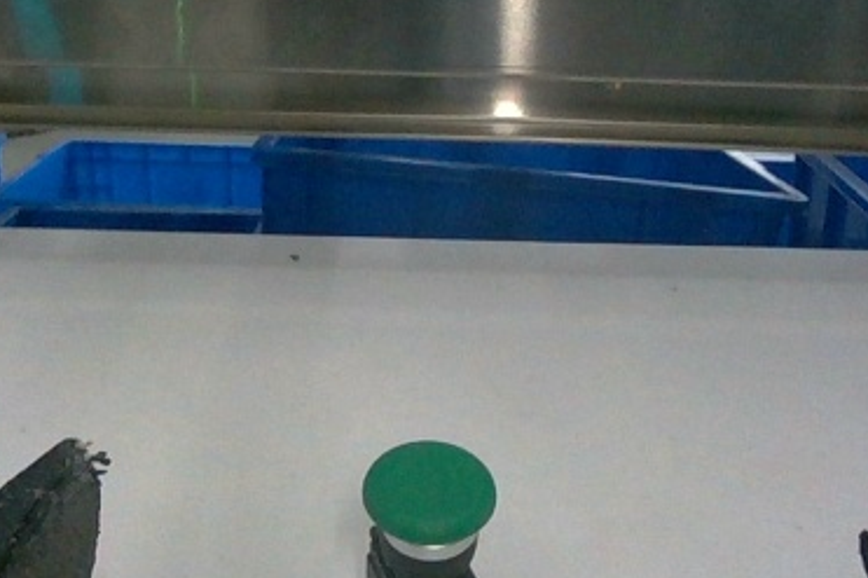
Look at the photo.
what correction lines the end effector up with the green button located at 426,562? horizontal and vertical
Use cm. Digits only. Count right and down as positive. [-0.3, +13.1]
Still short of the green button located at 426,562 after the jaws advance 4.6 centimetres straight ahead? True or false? True
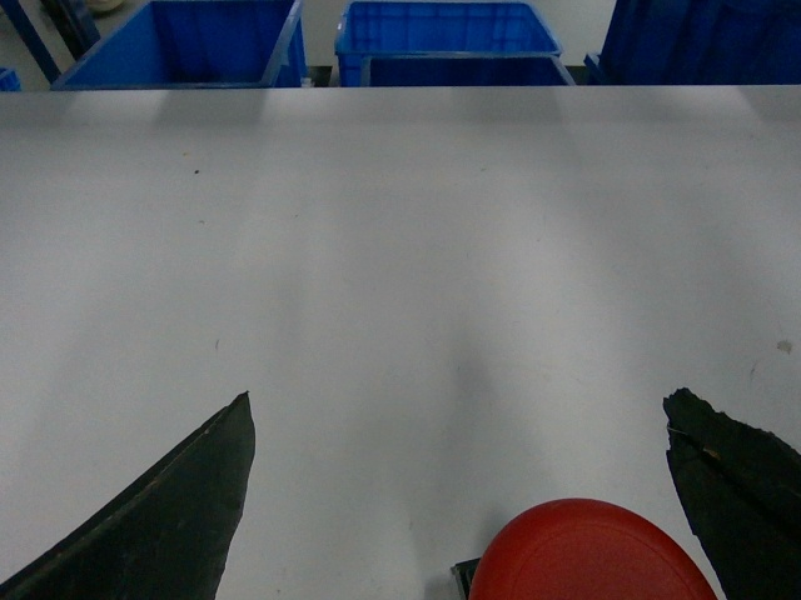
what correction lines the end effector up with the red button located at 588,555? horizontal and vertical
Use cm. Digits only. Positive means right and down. [+2.3, +1.3]
